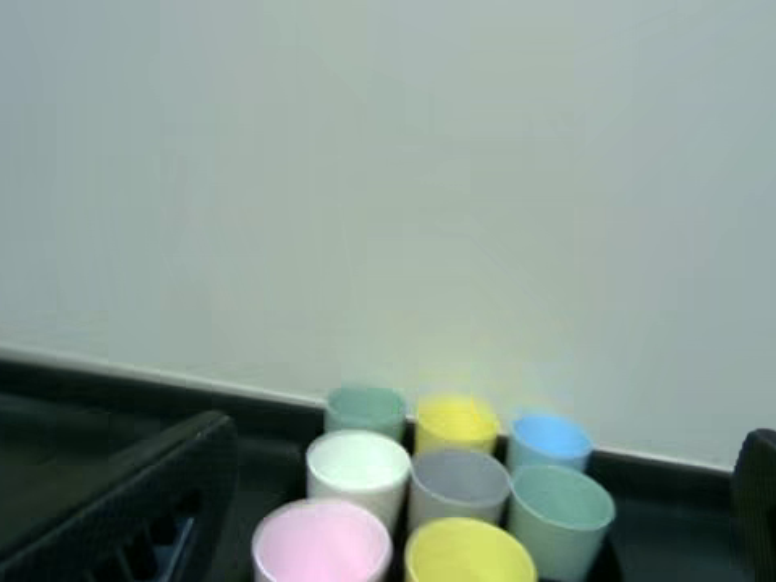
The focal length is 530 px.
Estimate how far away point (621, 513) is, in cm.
52.8
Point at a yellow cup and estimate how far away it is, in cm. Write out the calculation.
Location: (461, 550)
Opposite edges: (406, 549), (526, 549)
Size in pixels = 526 - 406 = 120 px
True size ~ 7.7 cm
Depth = focal length * true size / size in pixels = 530 * 7.7 / 120 = 34.0 cm
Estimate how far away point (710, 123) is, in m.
0.462
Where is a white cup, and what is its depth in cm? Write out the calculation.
Location: (358, 461)
Opposite edges: (308, 451), (405, 490)
Size in pixels = sqrt((405 - 308)**2 + (490 - 451)**2) = 105 px
True size ~ 7.8 cm
Depth = focal length * true size / size in pixels = 530 * 7.8 / 105 = 39.4 cm
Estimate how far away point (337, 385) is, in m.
0.528
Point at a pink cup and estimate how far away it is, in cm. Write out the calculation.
Location: (320, 542)
Opposite edges: (253, 540), (390, 540)
Size in pixels = 390 - 253 = 137 px
True size ~ 7.8 cm
Depth = focal length * true size / size in pixels = 530 * 7.8 / 137 = 30.2 cm
